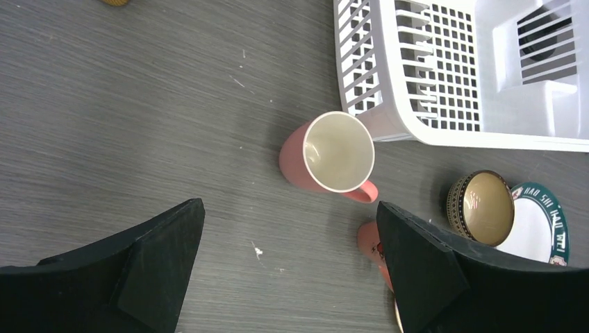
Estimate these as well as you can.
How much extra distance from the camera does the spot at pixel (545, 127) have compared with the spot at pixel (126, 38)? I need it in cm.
11 cm
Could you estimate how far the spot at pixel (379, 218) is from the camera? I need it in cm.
14 cm
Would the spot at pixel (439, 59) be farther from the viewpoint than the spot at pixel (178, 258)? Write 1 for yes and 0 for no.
1
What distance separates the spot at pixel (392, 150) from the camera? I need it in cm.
45 cm
